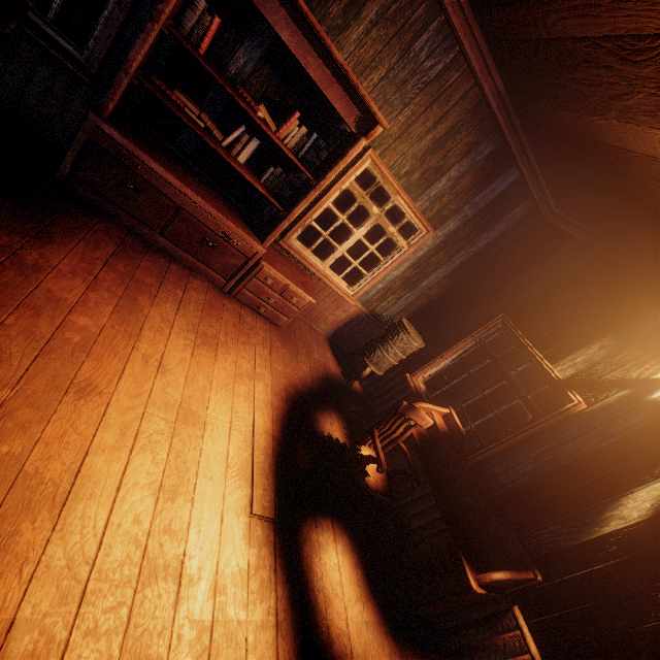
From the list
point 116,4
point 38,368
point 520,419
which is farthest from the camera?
point 520,419

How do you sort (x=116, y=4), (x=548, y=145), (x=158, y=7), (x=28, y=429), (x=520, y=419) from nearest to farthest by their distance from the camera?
(x=28, y=429), (x=158, y=7), (x=116, y=4), (x=548, y=145), (x=520, y=419)

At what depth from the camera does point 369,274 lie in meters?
5.21

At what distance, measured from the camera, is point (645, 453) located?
118 inches

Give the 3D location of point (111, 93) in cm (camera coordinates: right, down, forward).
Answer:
(-192, -209, 291)

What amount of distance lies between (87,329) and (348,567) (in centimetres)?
299

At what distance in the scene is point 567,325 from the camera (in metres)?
4.02

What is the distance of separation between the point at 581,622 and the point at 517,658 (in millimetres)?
641

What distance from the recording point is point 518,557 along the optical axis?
3133 mm

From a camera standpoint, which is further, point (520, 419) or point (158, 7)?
point (520, 419)

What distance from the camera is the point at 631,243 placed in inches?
148

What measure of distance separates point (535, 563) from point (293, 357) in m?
3.39

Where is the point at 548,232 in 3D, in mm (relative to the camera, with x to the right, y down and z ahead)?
(3212, -1435, 4859)

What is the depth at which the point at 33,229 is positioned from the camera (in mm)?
2688

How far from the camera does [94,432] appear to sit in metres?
2.10

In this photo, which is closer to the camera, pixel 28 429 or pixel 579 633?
pixel 28 429

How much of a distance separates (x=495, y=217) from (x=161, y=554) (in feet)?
17.9

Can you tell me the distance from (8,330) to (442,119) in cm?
463

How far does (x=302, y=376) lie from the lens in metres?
4.44

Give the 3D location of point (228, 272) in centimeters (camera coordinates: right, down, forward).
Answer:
(-127, -72, 414)

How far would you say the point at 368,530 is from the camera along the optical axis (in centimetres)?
352

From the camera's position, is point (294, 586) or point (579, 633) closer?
point (294, 586)

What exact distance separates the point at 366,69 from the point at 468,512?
193 inches
